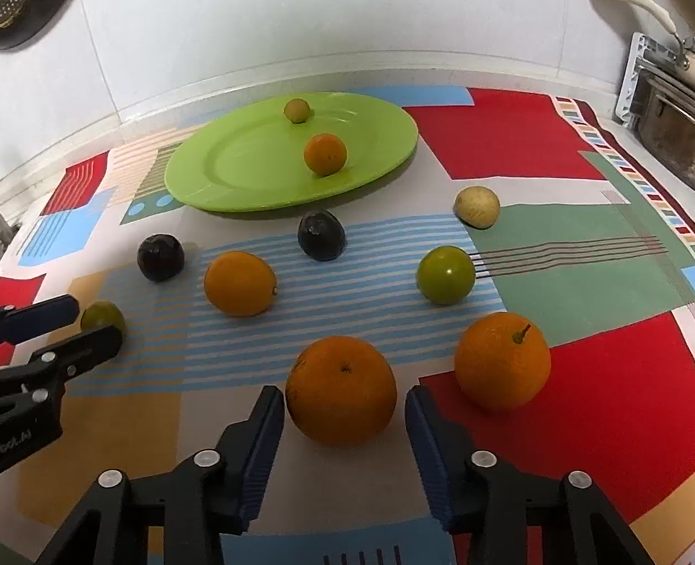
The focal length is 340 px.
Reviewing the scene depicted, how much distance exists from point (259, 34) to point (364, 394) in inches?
14.65

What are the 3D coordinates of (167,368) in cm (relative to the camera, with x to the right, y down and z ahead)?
(-9.1, 4.3, 15.0)

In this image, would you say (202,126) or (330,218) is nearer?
(330,218)

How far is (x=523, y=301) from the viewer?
163mm

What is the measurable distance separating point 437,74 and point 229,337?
0.36m

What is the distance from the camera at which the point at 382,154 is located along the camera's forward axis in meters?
0.24

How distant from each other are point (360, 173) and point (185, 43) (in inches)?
10.88

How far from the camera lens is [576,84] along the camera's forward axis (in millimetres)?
338

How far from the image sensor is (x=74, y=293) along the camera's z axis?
0.634 feet

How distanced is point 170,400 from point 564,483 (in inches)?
6.29

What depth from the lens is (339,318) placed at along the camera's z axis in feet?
0.54

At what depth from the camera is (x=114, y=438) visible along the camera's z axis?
0.12 metres

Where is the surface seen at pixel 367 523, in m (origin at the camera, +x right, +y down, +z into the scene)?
(0.008, 0.089, 0.102)

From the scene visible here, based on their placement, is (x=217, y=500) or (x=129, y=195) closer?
(x=217, y=500)

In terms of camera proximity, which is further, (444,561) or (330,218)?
(330,218)

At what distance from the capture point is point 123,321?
162mm

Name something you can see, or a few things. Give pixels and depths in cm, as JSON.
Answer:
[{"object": "plate", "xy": [240, 184], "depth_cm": 24.5}, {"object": "big orange", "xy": [341, 390], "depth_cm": 10.5}, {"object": "small yellowish fruit", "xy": [296, 110], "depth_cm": 30.1}, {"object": "stemmed orange", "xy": [502, 360], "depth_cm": 11.0}, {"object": "mat", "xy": [615, 393], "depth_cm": 12.2}]

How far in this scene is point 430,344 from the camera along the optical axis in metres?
0.15
